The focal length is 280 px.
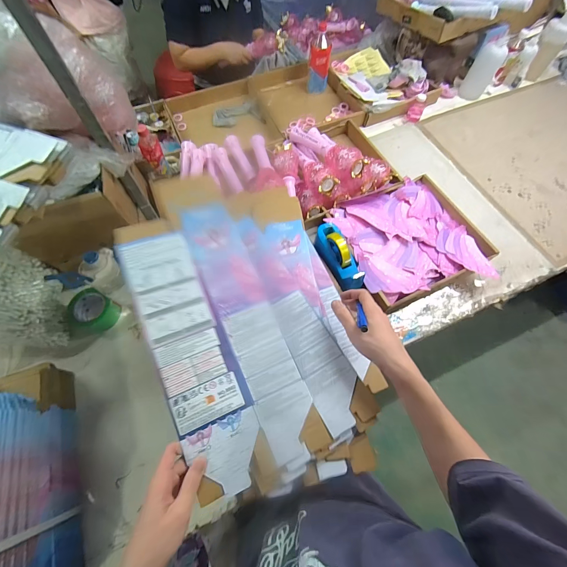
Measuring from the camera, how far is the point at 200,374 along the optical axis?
0.40 metres

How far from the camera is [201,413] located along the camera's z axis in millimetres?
386

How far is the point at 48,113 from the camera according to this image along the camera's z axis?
1.727ft

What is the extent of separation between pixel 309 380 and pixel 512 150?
4.256 feet

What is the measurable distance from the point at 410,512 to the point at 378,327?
4.109 ft

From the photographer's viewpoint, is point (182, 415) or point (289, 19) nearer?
point (182, 415)

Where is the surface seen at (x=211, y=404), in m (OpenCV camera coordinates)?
(-0.102, 0.172, 0.392)

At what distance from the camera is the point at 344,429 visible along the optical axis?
0.40 metres

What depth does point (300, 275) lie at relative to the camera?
1.690 feet

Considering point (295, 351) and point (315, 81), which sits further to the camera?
point (315, 81)

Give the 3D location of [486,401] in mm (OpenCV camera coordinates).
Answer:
(1049, 609, 1426)

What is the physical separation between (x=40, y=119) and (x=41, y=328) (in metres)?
0.48

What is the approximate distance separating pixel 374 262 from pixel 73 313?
839 millimetres

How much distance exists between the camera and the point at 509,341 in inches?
59.60

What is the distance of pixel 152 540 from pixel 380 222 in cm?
81.8

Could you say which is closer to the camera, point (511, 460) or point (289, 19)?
point (511, 460)

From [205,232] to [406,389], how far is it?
39.2cm

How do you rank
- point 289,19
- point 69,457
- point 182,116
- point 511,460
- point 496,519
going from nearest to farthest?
point 496,519, point 69,457, point 182,116, point 511,460, point 289,19

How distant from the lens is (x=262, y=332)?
0.43 metres

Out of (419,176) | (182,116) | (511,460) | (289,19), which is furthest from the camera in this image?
(289,19)

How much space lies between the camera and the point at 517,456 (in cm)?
137.6

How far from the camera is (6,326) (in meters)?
0.67

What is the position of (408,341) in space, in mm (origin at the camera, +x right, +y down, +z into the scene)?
(335, 156, 742)
